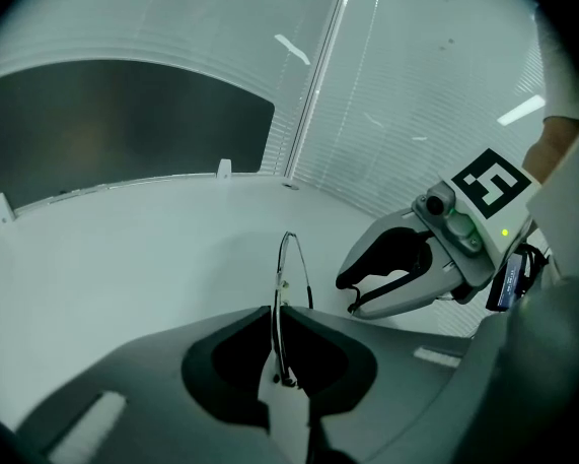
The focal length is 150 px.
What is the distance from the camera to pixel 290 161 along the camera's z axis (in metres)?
0.682

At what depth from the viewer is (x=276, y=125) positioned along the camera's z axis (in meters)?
0.520

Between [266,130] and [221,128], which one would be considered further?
[266,130]

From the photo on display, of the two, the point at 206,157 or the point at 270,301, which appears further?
the point at 206,157

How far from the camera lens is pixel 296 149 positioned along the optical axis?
2.163 feet

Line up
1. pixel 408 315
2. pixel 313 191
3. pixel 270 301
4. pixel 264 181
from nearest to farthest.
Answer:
1. pixel 270 301
2. pixel 408 315
3. pixel 264 181
4. pixel 313 191

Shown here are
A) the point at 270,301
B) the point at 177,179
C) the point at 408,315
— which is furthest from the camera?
the point at 177,179

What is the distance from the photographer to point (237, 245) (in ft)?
0.653

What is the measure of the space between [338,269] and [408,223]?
0.389 feet

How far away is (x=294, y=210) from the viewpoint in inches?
14.37

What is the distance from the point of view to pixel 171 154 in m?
0.266

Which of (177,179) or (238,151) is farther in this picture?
(238,151)

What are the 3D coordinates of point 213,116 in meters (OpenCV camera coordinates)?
(-0.179, -0.283, 0.292)

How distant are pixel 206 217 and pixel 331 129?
61.9cm

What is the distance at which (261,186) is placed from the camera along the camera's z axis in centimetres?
45.1

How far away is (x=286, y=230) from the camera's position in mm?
272

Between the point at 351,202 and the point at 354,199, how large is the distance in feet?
0.058

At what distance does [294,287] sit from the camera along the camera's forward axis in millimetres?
170

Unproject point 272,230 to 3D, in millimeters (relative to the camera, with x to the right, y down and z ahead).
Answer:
(-29, -2, 257)

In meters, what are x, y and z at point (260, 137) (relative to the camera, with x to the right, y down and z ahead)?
(-0.090, -0.305, 0.442)

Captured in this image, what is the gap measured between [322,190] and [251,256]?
0.559 m

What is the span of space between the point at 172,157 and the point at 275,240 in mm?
305

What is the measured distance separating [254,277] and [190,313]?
75 mm
